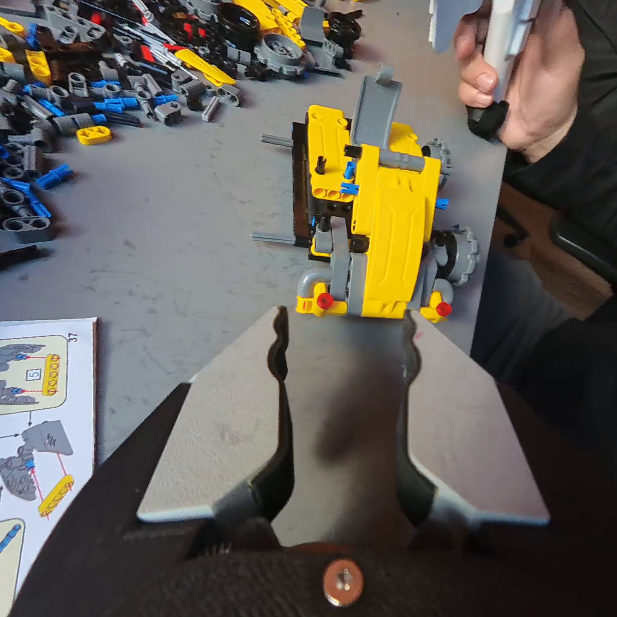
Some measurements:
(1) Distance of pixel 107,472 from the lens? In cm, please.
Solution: Maybe 7.1 centimetres.
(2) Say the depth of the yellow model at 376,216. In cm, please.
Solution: The camera is 16.5 centimetres from the yellow model at 376,216.
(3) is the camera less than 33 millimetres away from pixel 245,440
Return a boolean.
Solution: False
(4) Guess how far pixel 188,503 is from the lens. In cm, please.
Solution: Around 6.3 centimetres.
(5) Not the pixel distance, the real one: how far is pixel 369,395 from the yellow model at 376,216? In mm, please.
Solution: About 88 millimetres.
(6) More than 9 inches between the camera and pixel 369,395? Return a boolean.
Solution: False
